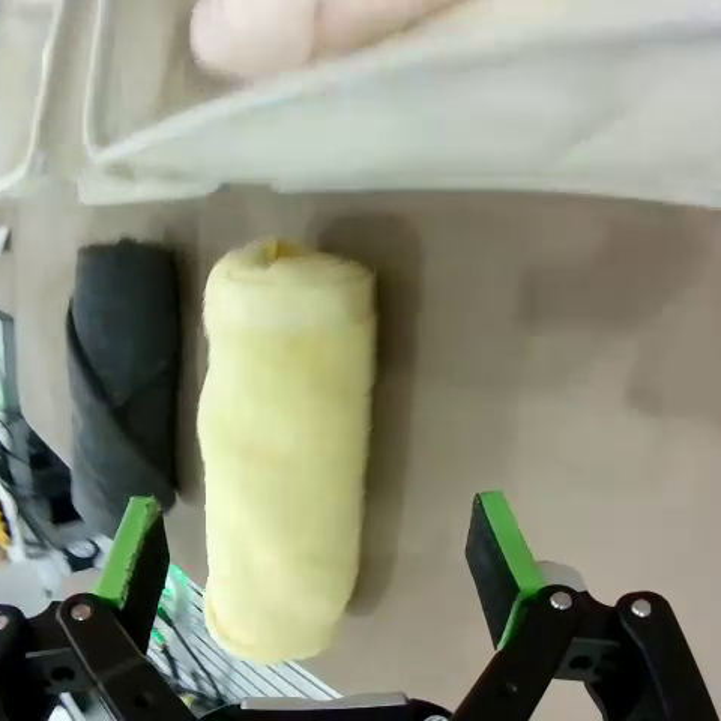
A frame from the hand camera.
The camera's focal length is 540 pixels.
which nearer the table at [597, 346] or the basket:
the basket
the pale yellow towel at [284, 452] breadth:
3.2 in
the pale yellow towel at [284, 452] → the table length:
5.4 in
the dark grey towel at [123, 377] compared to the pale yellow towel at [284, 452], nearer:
the pale yellow towel
